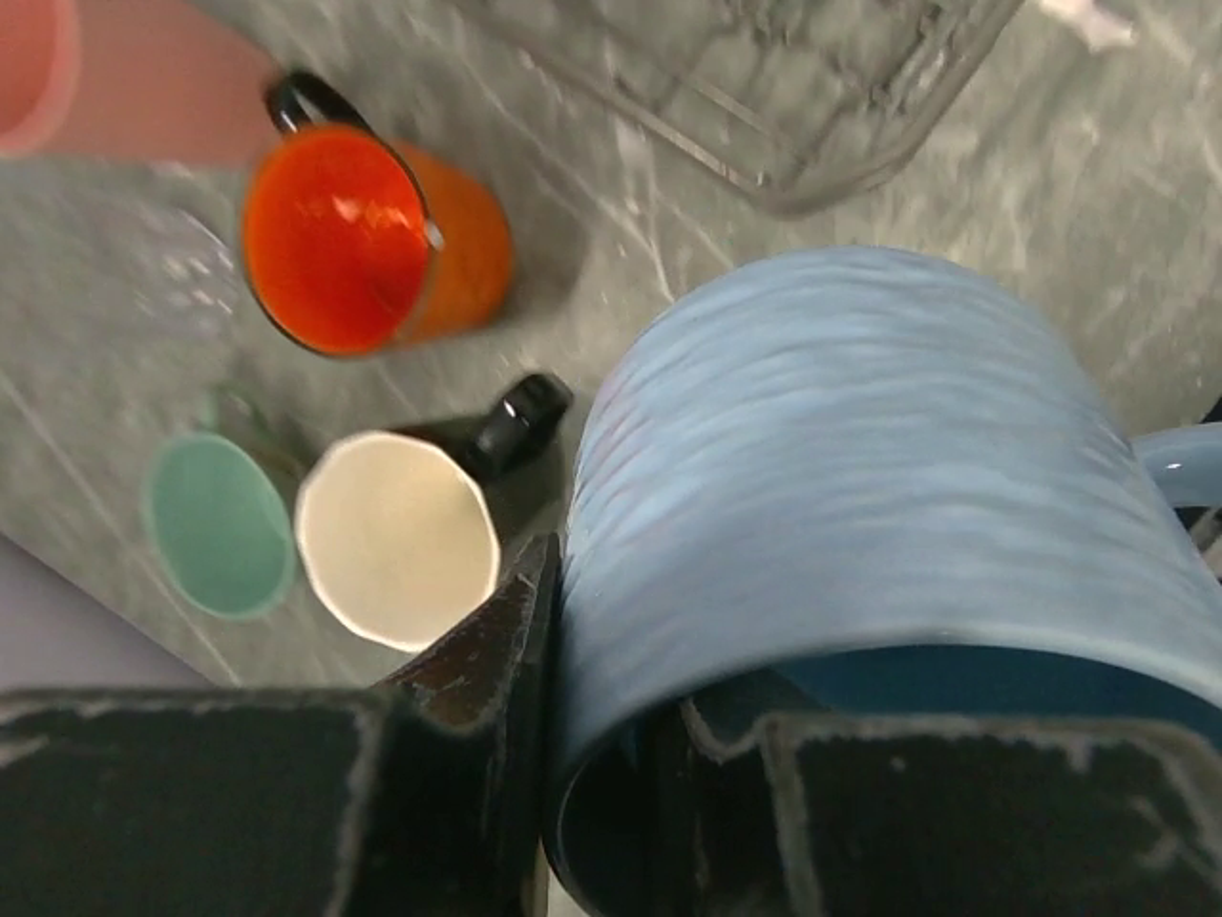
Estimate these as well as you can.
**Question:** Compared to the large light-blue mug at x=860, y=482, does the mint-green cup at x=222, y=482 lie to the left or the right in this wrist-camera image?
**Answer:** Left

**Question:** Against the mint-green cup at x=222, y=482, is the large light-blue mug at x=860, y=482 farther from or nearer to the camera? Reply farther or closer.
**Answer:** Closer

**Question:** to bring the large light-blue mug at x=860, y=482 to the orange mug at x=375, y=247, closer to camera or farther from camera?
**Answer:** Farther

